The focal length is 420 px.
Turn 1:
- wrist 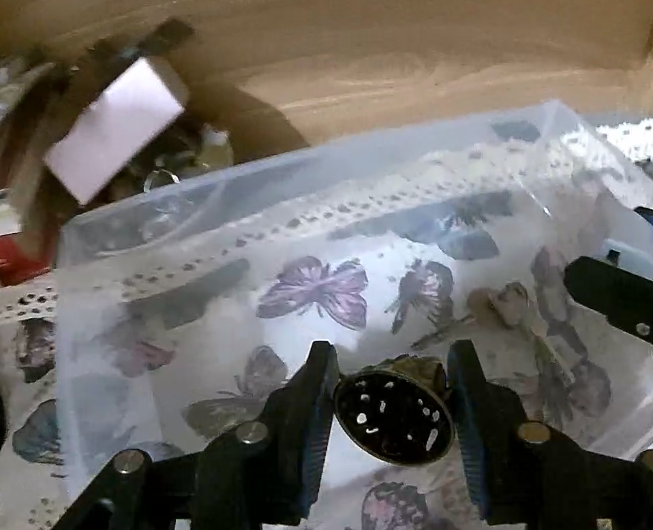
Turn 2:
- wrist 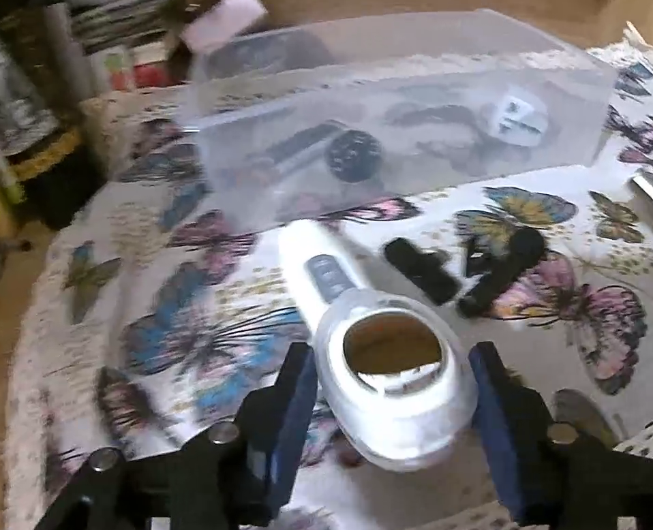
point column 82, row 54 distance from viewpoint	25.5 centimetres.
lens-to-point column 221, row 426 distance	8.4 centimetres.
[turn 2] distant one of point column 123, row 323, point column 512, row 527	Point column 123, row 323.
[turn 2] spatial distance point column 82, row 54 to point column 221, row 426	31.0 centimetres.
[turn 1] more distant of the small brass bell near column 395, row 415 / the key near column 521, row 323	The key.
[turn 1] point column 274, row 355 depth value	19.4 centimetres.
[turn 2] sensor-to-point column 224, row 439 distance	8.0 centimetres.
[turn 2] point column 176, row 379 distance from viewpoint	17.5 centimetres.
